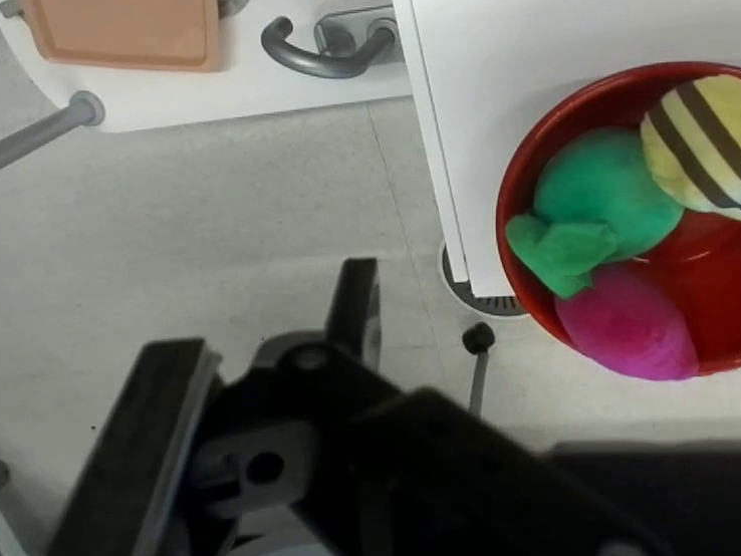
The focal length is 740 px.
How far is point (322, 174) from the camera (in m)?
1.395
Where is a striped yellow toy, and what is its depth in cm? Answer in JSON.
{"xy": [725, 157], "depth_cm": 26.5}
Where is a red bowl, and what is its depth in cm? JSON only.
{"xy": [716, 264], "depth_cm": 38.1}
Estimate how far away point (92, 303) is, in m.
1.669
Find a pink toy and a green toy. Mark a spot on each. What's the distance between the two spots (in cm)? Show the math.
Pink toy: at (623, 319), depth ≈ 32.8 cm
Green toy: at (604, 214), depth ≈ 31.8 cm
Difference in the image plane ≈ 4.8 cm
Depth difference = 32.8 − 31.8 = 1.0 cm
Straight-line distance = √(difference in the image plane² + depth difference²) = √(4.8² + 1.0²) = 4.9 cm
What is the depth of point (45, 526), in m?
2.086
